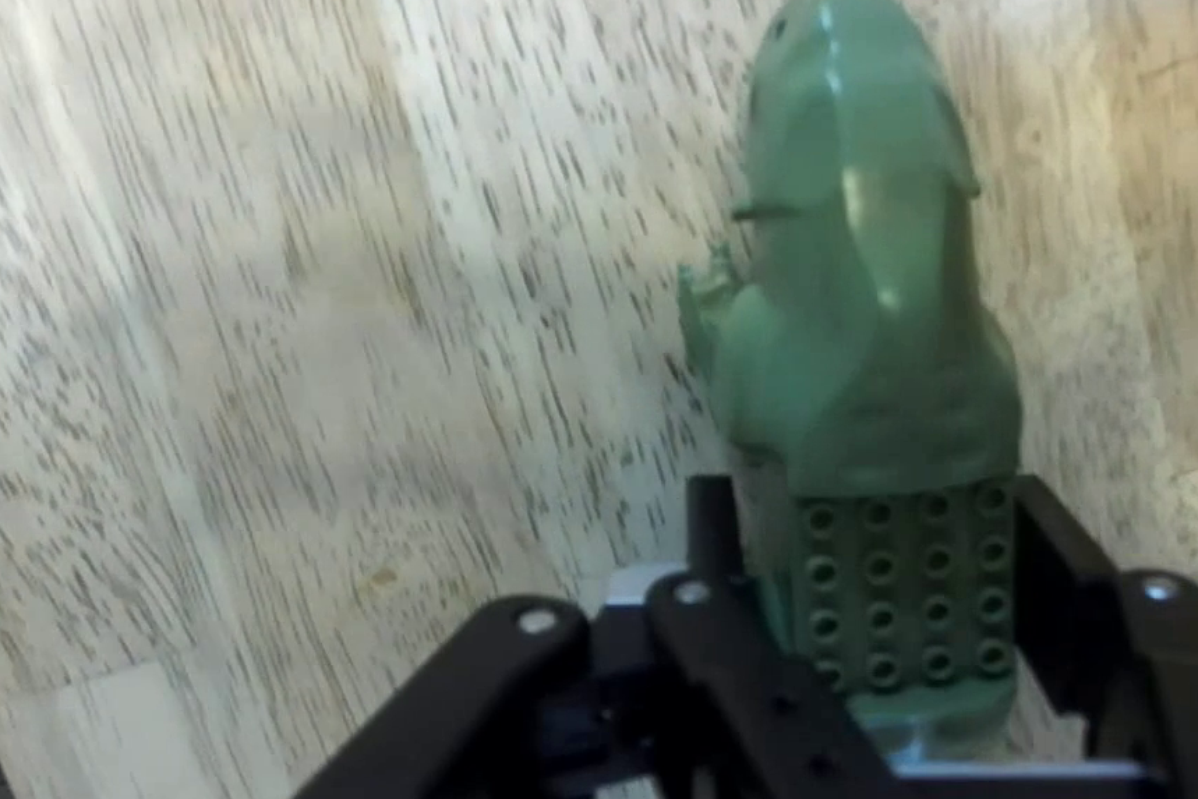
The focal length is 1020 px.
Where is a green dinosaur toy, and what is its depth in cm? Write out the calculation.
Location: (847, 347)
Edge pixels: (710, 403), (1007, 344)
Apparent span = sqrt((1007 - 710)**2 + (403 - 344)**2) = 303 px
Actual span ~ 4.1 cm
Depth = focal length * actual span / apparent span = 1020 * 4.1 / 303 = 13.8 cm
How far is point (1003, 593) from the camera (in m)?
0.140
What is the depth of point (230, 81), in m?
0.171
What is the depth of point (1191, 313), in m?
0.205
